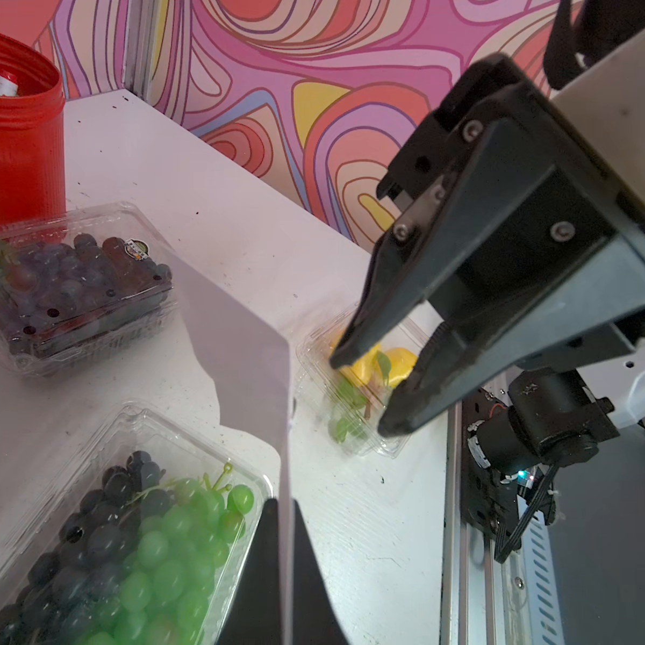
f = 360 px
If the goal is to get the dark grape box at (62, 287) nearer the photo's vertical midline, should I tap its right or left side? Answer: left
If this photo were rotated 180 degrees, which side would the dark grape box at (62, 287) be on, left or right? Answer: right
